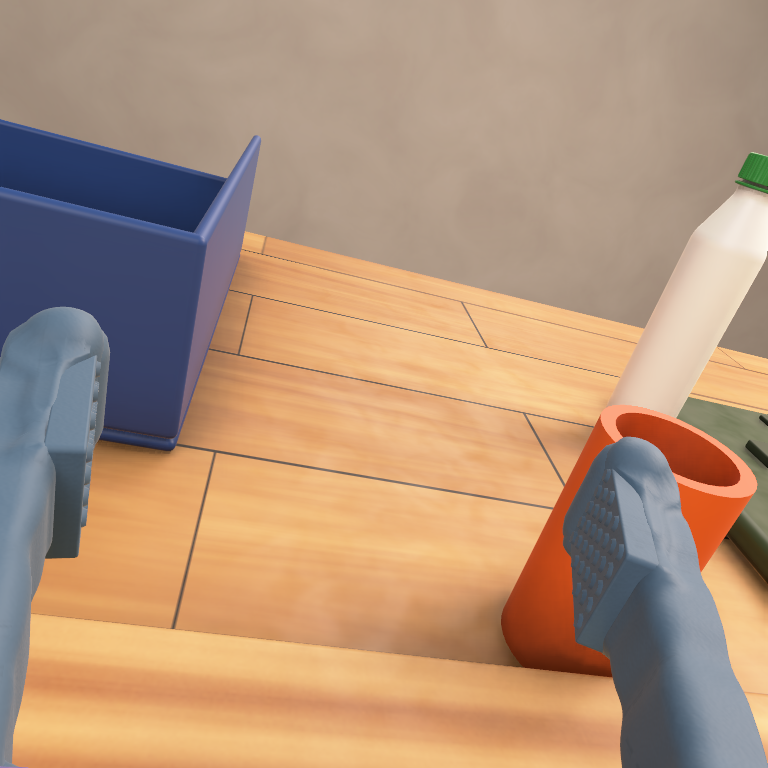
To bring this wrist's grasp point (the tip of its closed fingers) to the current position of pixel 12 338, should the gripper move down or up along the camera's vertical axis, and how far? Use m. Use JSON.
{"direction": "up", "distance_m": 0.018}

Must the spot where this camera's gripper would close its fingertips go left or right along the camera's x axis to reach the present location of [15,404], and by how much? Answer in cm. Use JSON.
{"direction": "left", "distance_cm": 5.0}

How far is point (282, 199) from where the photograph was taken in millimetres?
2600

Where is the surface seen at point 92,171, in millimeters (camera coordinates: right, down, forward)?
(-262, -191, 570)

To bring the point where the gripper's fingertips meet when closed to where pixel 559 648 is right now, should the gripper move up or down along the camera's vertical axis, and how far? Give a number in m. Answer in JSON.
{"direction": "down", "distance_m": 0.097}

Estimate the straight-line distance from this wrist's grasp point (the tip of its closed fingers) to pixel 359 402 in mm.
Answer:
303

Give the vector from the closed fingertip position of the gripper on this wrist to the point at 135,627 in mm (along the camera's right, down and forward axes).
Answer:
(-77, 71, 77)

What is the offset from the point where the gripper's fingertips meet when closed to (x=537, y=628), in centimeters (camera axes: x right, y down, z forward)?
(7.0, 9.1, 12.9)

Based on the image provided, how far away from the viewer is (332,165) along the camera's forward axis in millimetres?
2556

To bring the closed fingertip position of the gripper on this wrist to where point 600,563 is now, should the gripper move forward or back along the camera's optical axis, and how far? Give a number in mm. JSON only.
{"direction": "back", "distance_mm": 22}

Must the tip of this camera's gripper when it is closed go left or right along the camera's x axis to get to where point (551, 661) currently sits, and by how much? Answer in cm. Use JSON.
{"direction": "right", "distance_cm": 7.5}

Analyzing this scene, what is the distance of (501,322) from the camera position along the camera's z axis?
0.681 m

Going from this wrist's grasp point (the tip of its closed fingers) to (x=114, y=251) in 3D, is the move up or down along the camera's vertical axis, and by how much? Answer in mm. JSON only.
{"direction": "up", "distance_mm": 68}

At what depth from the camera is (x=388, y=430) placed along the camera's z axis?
0.415m

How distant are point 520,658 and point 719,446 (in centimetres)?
12.1

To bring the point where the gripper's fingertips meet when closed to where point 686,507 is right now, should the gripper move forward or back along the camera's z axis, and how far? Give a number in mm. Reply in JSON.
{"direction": "forward", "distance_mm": 84}

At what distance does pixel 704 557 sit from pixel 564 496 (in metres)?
0.054

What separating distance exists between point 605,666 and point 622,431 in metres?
0.095

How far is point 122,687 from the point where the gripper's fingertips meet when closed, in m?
0.124

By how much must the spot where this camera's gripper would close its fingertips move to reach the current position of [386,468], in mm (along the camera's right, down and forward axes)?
(7, 40, 241)
